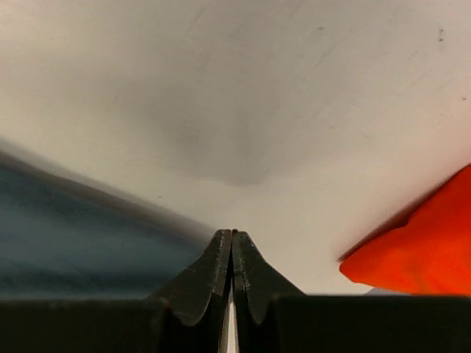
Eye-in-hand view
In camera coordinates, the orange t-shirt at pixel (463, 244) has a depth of 223 millimetres.
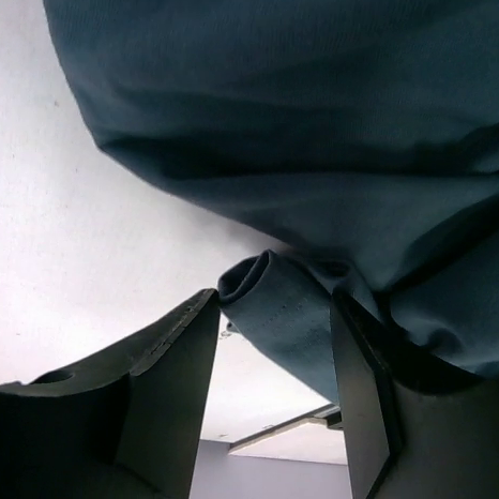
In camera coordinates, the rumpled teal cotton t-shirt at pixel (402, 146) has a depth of 119 millimetres.
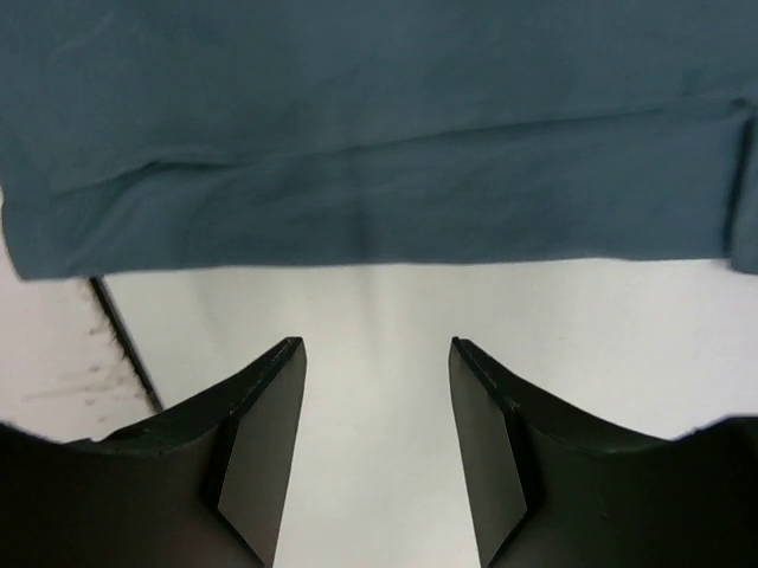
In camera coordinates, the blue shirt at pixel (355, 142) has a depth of 240 millimetres.
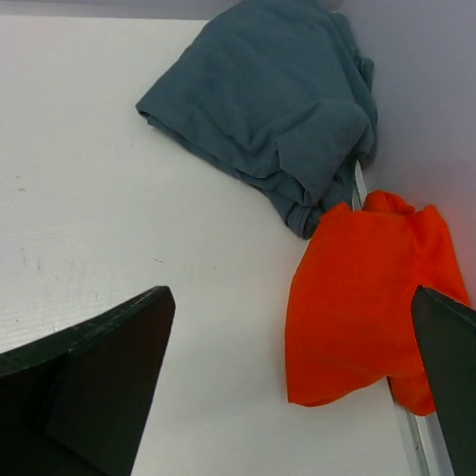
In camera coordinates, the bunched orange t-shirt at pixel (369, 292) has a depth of 327 millimetres.
